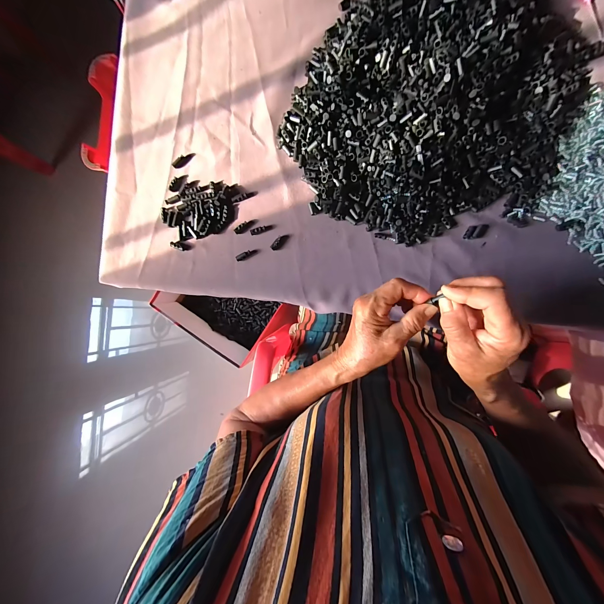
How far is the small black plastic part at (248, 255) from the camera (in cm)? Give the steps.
Opposite edges: (236, 260), (257, 250)
True span ≈ 3.7 cm
Span in the image = √((257 − 236)² + (260 − 250)²) = 23 px
Focal length ≈ 260 px
Distance = focal length × true span ÷ span in the image = 260 × 3.7 ÷ 23 = 41.8 cm
